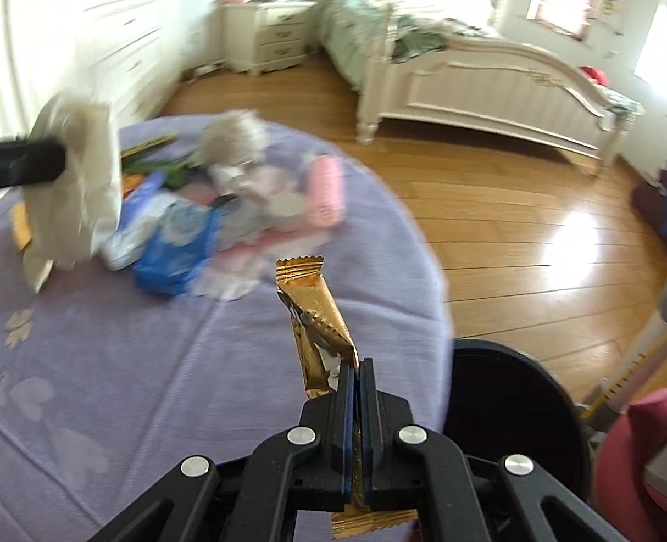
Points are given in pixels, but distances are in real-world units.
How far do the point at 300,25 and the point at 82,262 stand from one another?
2.736 m

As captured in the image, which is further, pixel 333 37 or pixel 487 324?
pixel 333 37

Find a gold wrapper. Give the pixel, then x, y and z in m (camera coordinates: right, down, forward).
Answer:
(318, 327), at (-0.006, 0.021, 0.123)

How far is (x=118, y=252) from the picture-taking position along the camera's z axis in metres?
0.222

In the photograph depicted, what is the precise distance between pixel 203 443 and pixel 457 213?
4.149ft

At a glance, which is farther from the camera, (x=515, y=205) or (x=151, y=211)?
(x=515, y=205)

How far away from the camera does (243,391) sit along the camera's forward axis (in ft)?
0.609

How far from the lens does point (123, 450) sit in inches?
5.96

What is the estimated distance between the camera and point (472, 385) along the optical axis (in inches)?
14.44

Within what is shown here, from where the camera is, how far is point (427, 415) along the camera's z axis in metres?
0.181

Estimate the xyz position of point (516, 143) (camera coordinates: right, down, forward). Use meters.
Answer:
(1.199, -0.871, 1.896)

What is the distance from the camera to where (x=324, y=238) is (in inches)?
10.76

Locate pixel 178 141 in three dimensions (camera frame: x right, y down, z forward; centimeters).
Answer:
(-19.0, -15.9, 36.1)

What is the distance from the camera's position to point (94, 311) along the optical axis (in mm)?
209

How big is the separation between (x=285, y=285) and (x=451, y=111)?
5.499 ft

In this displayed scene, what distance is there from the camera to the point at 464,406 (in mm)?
394

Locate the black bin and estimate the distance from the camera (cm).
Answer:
[512, 404], 35.5 cm

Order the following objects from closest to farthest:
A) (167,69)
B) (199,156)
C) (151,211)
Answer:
(151,211)
(199,156)
(167,69)

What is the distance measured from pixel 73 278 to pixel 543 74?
2.003 metres
